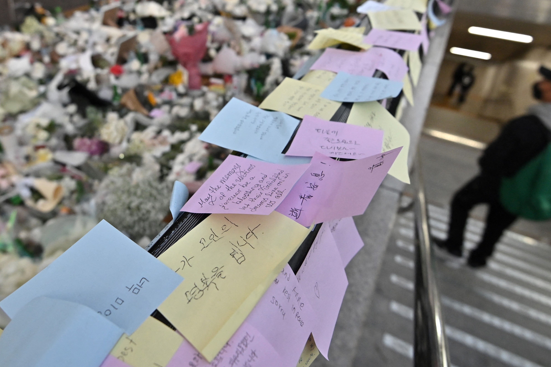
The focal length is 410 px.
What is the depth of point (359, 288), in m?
0.446
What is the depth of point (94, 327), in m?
0.238
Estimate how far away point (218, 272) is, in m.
0.274
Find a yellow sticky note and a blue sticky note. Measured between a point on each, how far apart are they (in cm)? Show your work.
Yellow sticky note: at (226, 273), depth ≈ 27.4 cm
Blue sticky note: at (103, 279), depth ≈ 25.8 cm
Gap in the image plane ≈ 7.5 cm
Depth gap = 27.4 - 25.8 = 1.6 cm
Distance = √(gap in the image plane² + depth gap²) = √(7.5² + 1.6²) = 7.7 cm
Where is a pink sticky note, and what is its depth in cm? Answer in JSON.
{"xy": [324, 285], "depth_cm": 31.6}
